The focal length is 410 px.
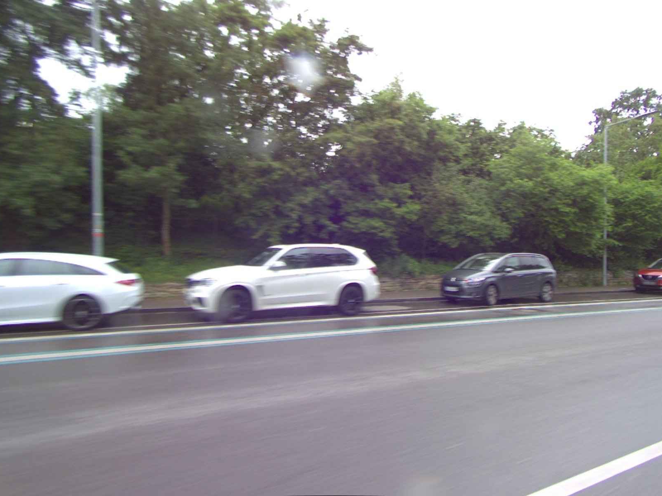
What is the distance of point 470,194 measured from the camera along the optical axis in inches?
709

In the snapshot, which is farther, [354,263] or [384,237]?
[384,237]

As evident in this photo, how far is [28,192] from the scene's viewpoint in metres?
10.6

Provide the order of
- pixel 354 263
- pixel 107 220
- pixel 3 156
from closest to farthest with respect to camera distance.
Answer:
pixel 354 263 → pixel 3 156 → pixel 107 220

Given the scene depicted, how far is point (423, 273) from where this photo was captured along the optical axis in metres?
16.9

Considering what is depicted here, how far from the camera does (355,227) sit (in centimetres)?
1492

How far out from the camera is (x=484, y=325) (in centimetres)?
851

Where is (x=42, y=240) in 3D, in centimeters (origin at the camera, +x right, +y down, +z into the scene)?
(-911, -22, 1302)

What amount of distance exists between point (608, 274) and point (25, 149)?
26.8 meters

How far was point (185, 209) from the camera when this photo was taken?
15.3 metres

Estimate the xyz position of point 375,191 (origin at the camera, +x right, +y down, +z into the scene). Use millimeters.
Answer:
(1777, -2162, 16196)

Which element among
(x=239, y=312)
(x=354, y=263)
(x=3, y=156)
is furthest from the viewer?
(x=3, y=156)

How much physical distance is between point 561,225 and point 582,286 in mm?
3429

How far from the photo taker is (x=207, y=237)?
1637 centimetres

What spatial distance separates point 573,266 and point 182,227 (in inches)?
765

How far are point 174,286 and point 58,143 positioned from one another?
4.94m

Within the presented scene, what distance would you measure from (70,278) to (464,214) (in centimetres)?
1451

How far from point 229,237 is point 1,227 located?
24.5ft

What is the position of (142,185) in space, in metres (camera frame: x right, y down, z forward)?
(-6.51, -2.06, 14.15)

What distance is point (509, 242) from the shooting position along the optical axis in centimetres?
2142

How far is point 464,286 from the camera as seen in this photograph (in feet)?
41.4

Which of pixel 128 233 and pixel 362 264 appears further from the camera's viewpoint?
pixel 128 233

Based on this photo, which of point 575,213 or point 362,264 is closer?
point 362,264
